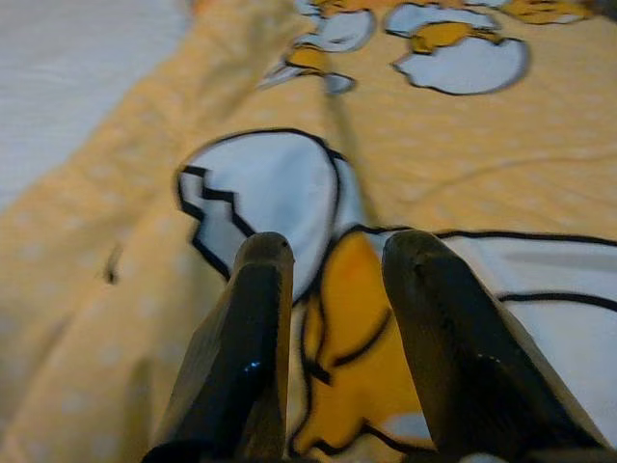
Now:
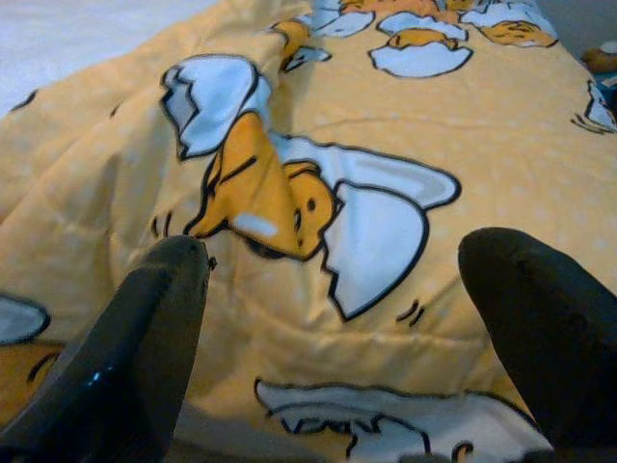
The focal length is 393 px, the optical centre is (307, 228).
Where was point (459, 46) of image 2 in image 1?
[501, 38]
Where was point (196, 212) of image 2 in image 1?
[298, 413]
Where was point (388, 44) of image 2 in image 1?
[411, 51]
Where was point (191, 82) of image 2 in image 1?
[230, 194]
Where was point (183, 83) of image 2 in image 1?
[218, 199]
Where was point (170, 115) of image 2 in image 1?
[213, 260]
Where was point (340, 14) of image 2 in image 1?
[323, 19]
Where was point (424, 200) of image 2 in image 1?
out of view
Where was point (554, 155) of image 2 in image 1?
out of view
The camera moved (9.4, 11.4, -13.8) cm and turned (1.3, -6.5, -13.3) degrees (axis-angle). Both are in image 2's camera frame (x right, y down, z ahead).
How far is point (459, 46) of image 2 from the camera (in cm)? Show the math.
Match in image 1: (501, 38)
Lens distortion: small
Without the rotation = (501, 38) rotated by (-1.3, 6.5, 13.3) degrees = (599, 93)
Parallax in x = 599 - 459 = 140 px
Pixels from centre = 599 - 307 = 292 px
Depth = (focal length * move right - pixels from centre * move ahead) / parallax = (393 * 9.4 - 292 * (-13.8)) / 140 = (3694.2 - (-4029.6)) / 140 = 7723.8 / 140 = 55.2 cm
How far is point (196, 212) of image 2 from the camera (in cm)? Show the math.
Match in image 1: (298, 413)
Lens distortion: small
Without the rotation = (298, 413) rotated by (-1.3, 6.5, 13.3) degrees = (299, 422)
Parallax in y = 422 - 212 = 210 px
Pixels from centre = 422 - 228 = 194 px
Depth = (focal length * move down - pixels from centre * move ahead) / parallax = (393 * 11.4 - 194 * (-13.8)) / 210 = (4480.2 - (-2677.2)) / 210 = 7157.4 / 210 = 34.1 cm
